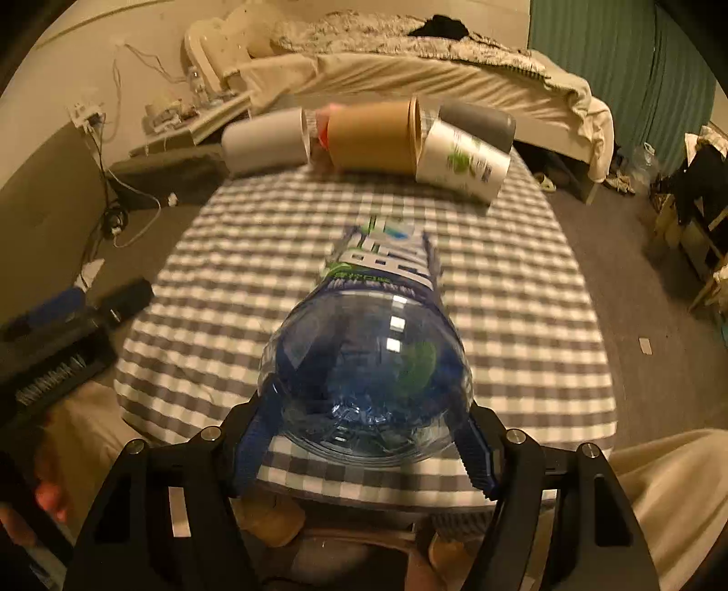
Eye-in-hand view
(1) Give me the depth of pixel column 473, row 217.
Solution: 0.241 meters
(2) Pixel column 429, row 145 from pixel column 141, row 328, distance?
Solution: 0.298 meters
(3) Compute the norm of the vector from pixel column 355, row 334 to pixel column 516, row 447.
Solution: 0.060 meters
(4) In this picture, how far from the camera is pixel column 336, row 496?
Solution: 0.122 meters
